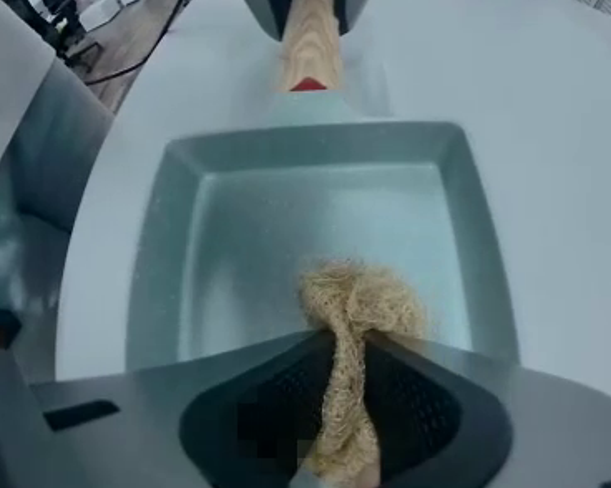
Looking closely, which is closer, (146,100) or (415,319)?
(415,319)

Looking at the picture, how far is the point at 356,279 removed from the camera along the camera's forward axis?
119mm

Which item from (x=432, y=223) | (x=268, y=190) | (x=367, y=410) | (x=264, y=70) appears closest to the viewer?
(x=367, y=410)

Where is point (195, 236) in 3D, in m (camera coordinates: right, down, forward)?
(-0.066, -0.004, 0.151)

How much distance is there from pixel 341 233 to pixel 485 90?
0.540 ft

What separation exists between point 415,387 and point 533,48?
31.6cm

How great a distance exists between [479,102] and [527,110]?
43mm

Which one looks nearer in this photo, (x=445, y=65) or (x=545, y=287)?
(x=545, y=287)

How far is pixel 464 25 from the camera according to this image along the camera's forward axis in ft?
0.541

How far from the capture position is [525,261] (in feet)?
0.356

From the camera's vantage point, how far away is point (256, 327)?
0.424 ft

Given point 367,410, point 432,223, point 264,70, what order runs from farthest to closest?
point 264,70
point 432,223
point 367,410

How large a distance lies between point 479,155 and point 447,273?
0.203 ft

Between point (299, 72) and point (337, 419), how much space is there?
17.0 cm

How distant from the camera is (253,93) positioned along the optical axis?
0.180 meters

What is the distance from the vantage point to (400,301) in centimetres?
11.3

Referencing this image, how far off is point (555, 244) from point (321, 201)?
145 mm

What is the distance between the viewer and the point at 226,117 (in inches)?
7.00

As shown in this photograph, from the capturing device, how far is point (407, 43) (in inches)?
6.63

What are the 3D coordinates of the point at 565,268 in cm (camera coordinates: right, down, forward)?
(14.9, 1.9, 10.0)

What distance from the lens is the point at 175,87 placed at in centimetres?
20.4

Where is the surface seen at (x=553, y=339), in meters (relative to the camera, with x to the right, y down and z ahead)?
(0.129, 0.057, 0.093)

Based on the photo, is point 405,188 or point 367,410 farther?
point 405,188
